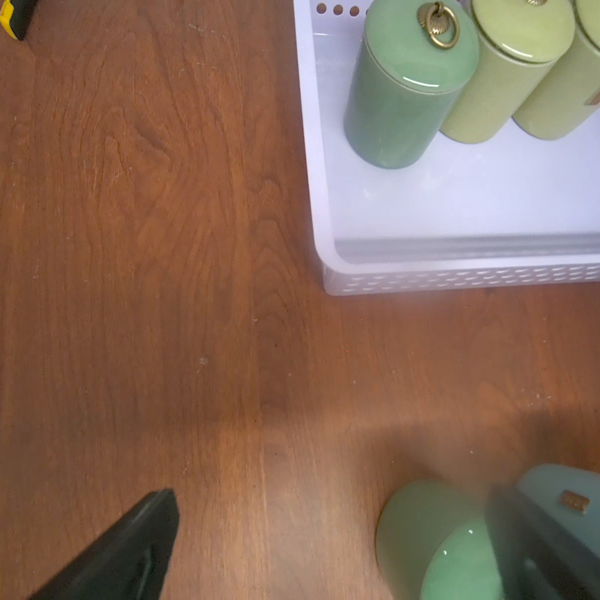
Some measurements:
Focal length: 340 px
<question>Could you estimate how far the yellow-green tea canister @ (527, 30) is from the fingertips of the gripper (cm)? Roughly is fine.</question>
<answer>30 centimetres</answer>
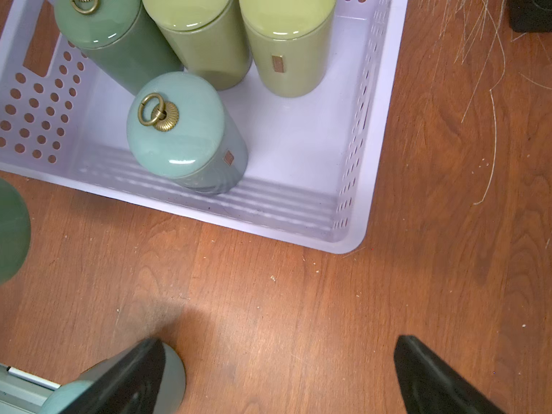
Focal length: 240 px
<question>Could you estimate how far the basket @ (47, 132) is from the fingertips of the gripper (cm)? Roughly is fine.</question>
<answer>32 centimetres</answer>
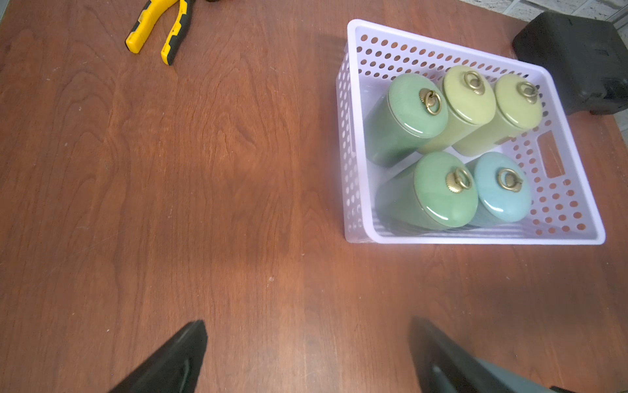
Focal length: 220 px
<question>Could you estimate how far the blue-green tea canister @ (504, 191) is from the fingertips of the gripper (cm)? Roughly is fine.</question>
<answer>27 centimetres</answer>
